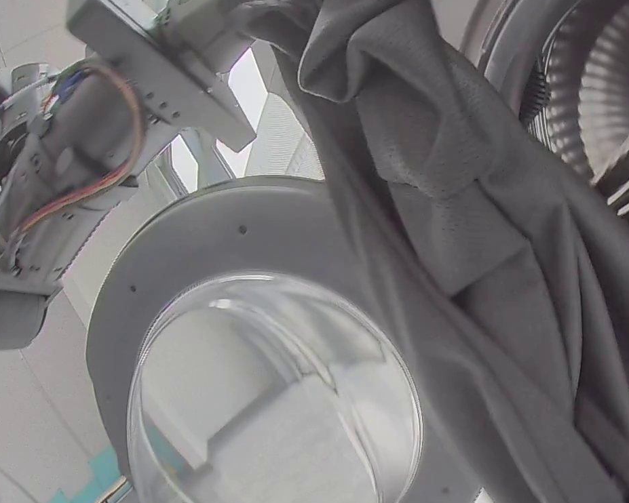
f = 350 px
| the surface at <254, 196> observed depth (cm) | 31.3 |
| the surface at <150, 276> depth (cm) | 33.9 |
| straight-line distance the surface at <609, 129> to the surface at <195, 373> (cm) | 56.2 |
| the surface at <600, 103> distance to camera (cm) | 35.6 |
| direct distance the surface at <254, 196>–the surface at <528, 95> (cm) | 23.0 |
